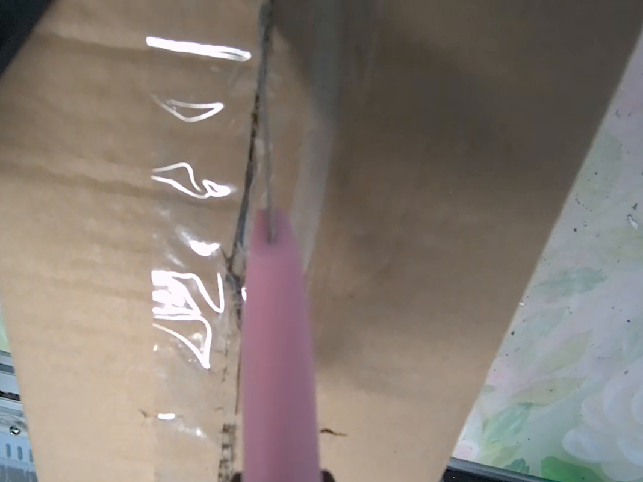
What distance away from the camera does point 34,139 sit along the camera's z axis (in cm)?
8.3

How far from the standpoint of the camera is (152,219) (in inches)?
3.61

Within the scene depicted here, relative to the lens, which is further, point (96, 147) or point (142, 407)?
point (142, 407)

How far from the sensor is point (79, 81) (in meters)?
0.080

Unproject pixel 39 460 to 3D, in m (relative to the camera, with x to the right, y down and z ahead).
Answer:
(-0.099, 0.072, 0.129)

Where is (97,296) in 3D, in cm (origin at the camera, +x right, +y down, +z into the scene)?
(-5.8, 1.4, 9.9)

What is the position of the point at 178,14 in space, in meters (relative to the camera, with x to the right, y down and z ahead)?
(-0.027, -0.039, 0.075)

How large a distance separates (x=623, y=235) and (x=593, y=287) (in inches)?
1.44

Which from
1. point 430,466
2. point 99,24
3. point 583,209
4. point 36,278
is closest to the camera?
point 99,24

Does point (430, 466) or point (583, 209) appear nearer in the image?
point (430, 466)

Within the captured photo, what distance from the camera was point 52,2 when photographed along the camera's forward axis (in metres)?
0.074

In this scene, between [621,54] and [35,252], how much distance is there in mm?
130

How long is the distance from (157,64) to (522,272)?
3.46 inches

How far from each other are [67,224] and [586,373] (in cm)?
36.4

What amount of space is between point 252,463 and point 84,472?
117mm

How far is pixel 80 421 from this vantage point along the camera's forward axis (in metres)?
0.120

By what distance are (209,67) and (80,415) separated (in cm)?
10.7

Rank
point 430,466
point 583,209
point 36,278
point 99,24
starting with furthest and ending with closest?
point 583,209 → point 430,466 → point 36,278 → point 99,24

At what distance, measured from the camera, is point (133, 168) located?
0.087 m

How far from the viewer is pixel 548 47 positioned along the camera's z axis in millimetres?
75

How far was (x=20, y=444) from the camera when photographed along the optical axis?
34.2 cm

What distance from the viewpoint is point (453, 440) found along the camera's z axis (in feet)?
0.394
